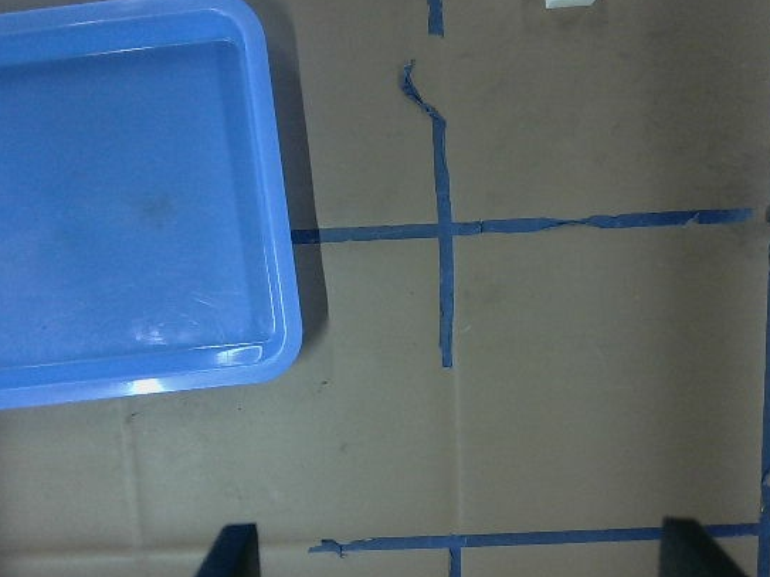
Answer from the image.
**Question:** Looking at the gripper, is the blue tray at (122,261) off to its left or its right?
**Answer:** left

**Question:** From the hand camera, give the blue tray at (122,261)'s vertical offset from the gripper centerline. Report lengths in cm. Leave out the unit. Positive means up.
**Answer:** 4.8

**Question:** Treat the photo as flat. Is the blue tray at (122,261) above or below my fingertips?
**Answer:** above

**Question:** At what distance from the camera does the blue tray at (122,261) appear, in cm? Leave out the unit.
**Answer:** 48.2

